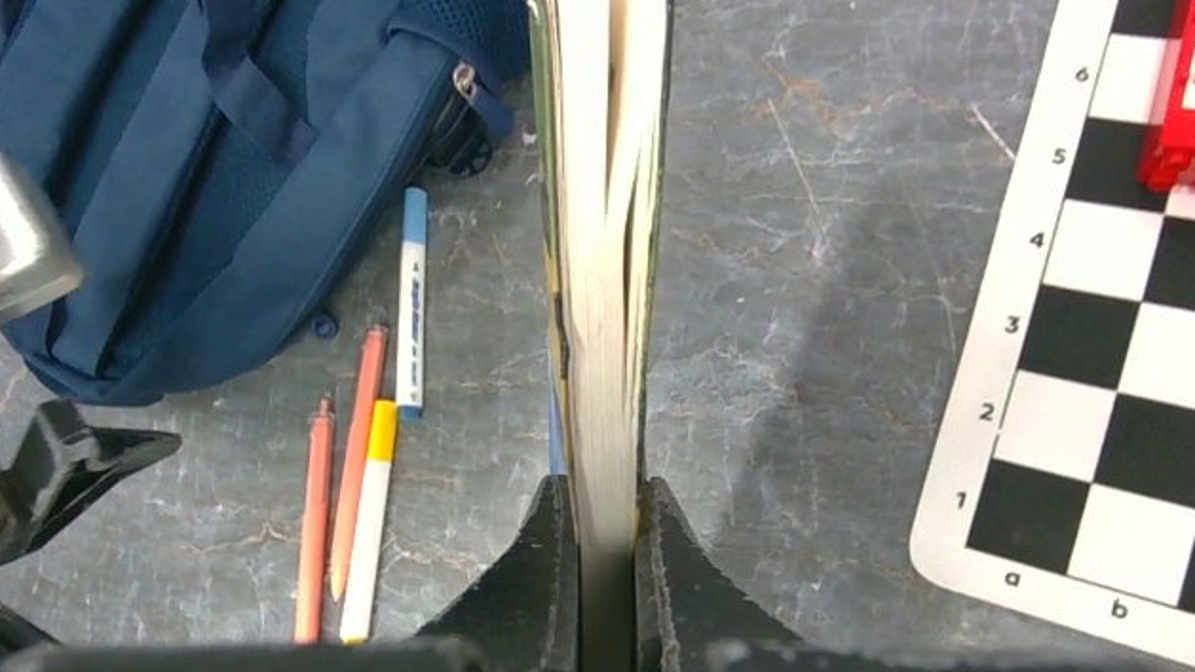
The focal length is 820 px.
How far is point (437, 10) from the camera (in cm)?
34.3
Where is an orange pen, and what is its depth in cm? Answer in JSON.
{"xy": [371, 373], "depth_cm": 41.8}
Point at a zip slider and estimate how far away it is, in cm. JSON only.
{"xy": [487, 107], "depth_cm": 37.5}
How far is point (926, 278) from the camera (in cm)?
34.6
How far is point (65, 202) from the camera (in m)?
0.443
